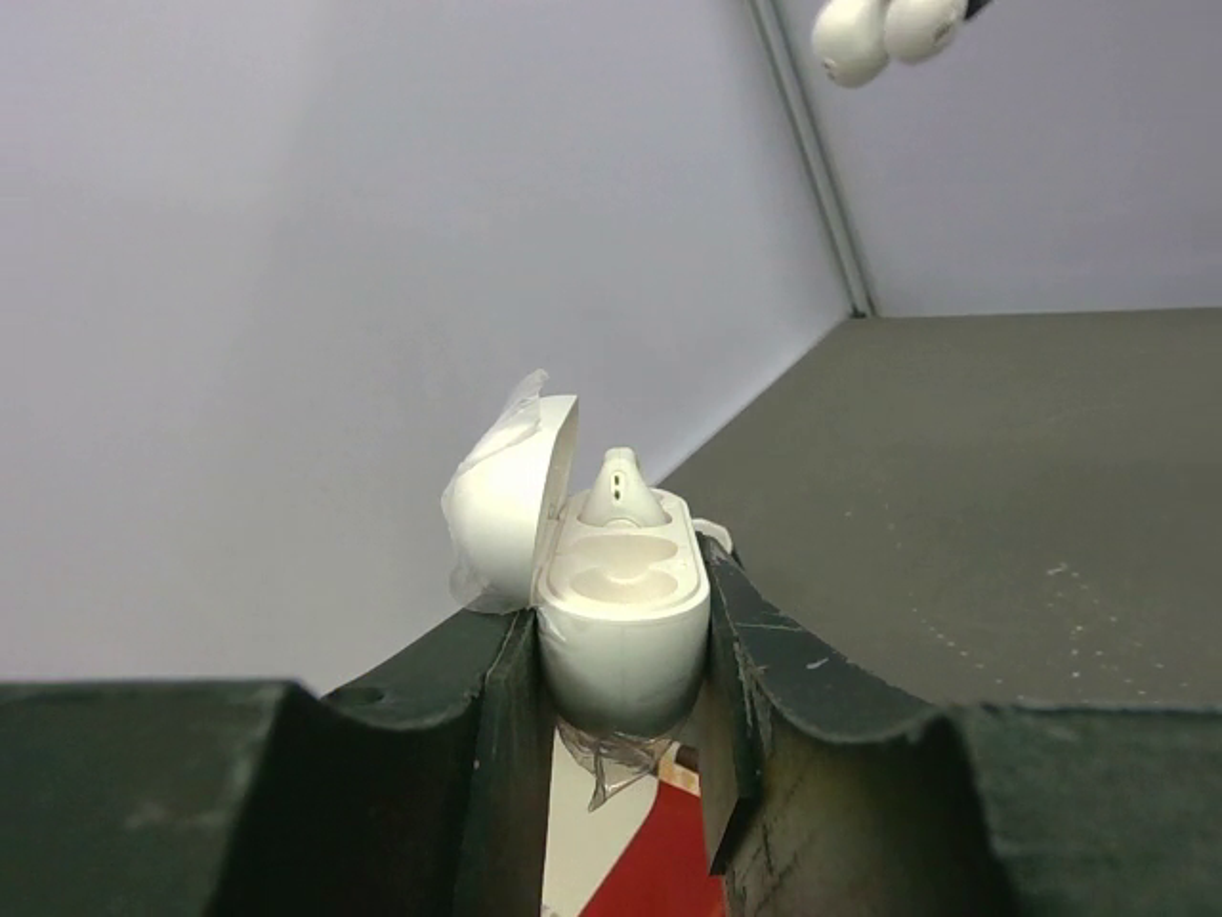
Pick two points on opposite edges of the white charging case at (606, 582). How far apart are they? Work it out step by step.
Actual size ~ 4.6 cm
Opposite edges: (519, 440), (686, 712)
Size in the image = sqrt((686 - 519)**2 + (712 - 440)**2) = 319 px
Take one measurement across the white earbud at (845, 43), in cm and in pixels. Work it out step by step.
Actual size ~ 1.2 cm
Opposite edges: (812, 43), (883, 43)
Size in the image = 883 - 812 = 71 px
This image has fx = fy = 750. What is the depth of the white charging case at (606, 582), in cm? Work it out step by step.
Distance from the camera = focal length * actual size / size in the image = 750 * 4.6 / 319 = 10.8 cm
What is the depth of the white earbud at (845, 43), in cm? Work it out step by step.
Distance from the camera = focal length * actual size / size in the image = 750 * 1.2 / 71 = 12.7 cm
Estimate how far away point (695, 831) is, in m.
0.405
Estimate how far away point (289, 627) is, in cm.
61.1
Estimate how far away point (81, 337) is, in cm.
51.1
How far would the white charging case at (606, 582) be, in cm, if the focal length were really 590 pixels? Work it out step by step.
Distance from the camera = focal length * actual size / size in the image = 590 * 4.6 / 319 = 8.5 cm
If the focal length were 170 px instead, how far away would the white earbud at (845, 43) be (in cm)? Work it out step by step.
Distance from the camera = focal length * actual size / size in the image = 170 * 1.2 / 71 = 2.9 cm
